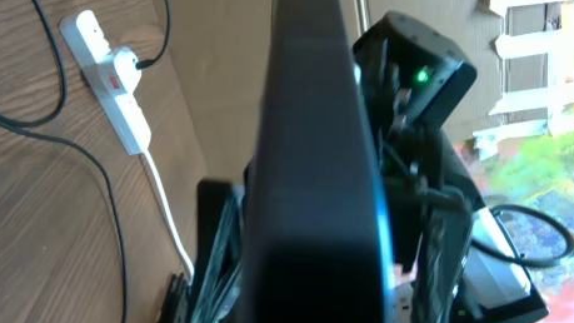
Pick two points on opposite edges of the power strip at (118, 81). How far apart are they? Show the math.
Physical size: about 20.2 cm
Edge pixels: (81, 13), (150, 138)
Size in the image = sqrt((150 - 81)^2 + (138 - 13)^2) = 143 px
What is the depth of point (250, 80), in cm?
95.9
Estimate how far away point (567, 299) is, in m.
1.268
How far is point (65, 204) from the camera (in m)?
0.433
